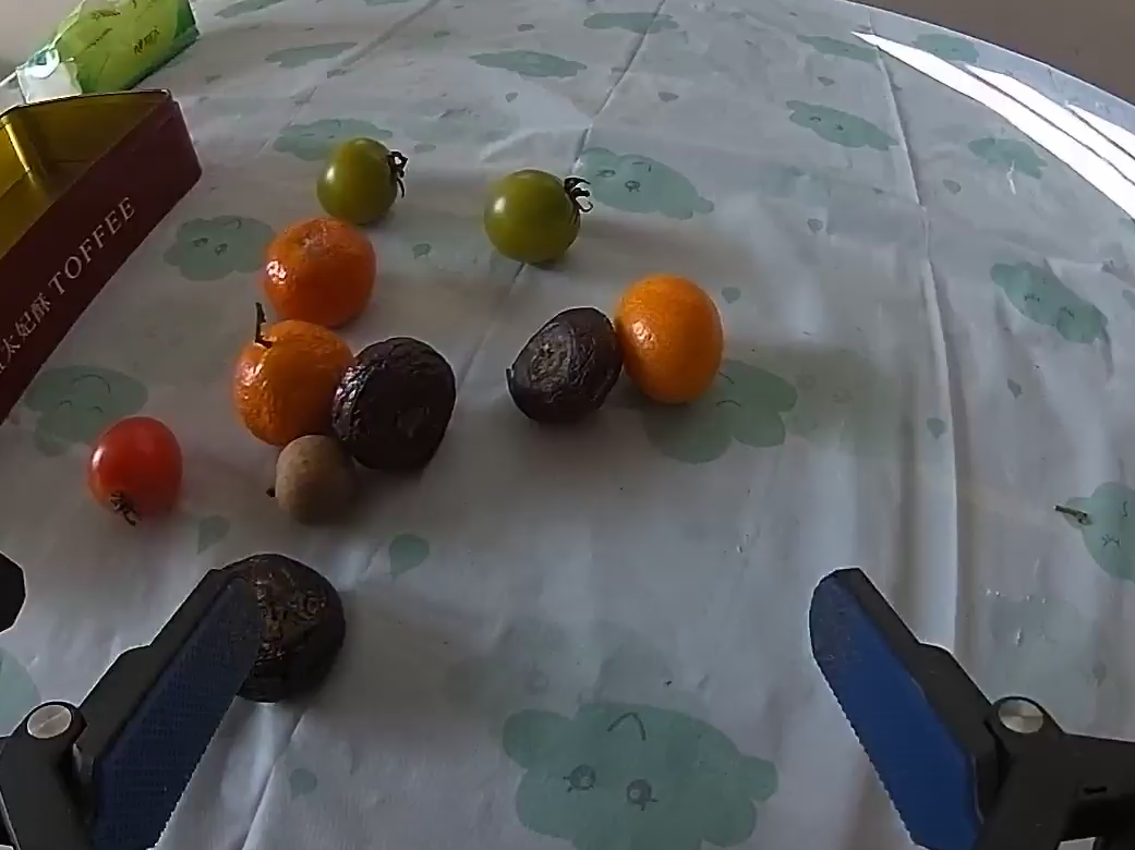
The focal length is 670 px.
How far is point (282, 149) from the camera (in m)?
0.325
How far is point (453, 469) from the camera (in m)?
0.201
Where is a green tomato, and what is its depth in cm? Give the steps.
Position in the image: (531, 210)
Edge pixels: (485, 206), (579, 226)
Span in the image = sqrt((579 - 485)^2 + (226 - 206)^2) = 96 px
Actual span: about 3.6 cm
Distance from the camera = focal length * actual span / span in the image = 670 * 3.6 / 96 = 25.1 cm
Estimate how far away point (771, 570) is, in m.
0.177
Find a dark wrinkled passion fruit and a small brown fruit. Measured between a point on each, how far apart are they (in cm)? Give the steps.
Dark wrinkled passion fruit: pixel (562, 377), depth: about 19.6 cm
Small brown fruit: pixel (313, 471), depth: about 17.8 cm
Offset across the image: about 7.4 cm
Depth offset = 19.6 - 17.8 = 1.8 cm
Straight-line distance = sqrt(offset across the image^2 + depth offset^2) = sqrt(7.4^2 + 1.8^2) = 7.6 cm
